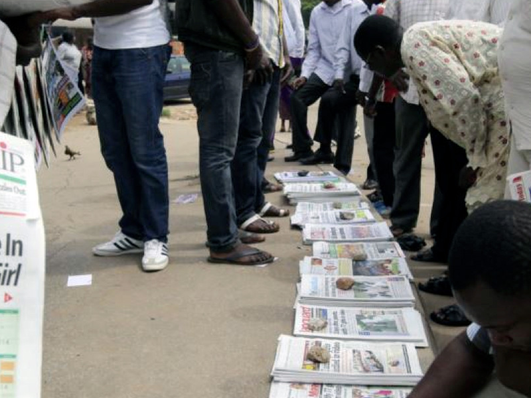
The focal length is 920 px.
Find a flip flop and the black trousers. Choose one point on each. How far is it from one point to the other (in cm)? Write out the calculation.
Flip flop: at (242, 255), depth ≈ 293.1 cm
Black trousers: at (447, 190), depth ≈ 282.2 cm
Difference in the image plane ≈ 66.3 cm
Depth difference = 293.1 - 282.2 = 10.9 cm
Straight-line distance = sqrt(difference in the image plane^2 + depth difference^2) = sqrt(66.3^2 + 10.9^2) = 67.2 cm
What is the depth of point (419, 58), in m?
2.397
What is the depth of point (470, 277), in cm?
126.1
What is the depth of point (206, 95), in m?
2.801
